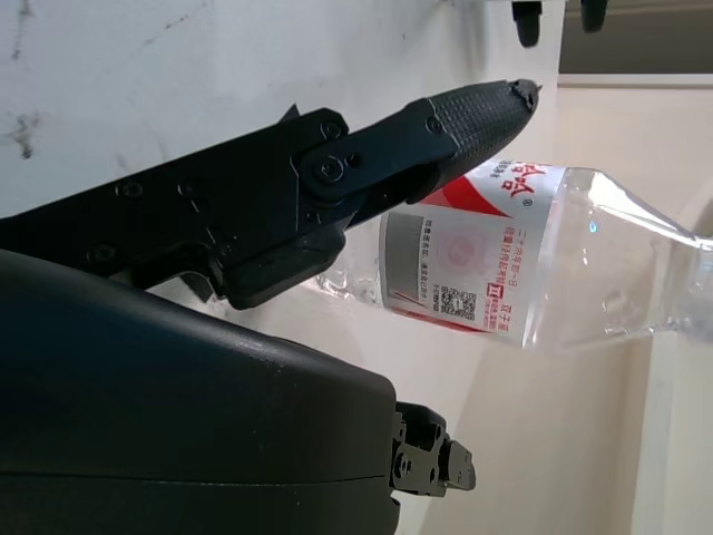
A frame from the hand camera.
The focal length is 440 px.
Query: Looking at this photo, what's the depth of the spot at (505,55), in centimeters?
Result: 51.0
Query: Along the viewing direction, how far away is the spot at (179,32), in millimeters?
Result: 132
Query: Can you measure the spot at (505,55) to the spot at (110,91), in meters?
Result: 0.499
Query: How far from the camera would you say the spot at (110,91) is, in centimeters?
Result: 11.6
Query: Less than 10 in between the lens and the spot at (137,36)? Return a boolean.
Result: True
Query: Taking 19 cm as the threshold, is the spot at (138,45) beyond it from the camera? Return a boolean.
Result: False
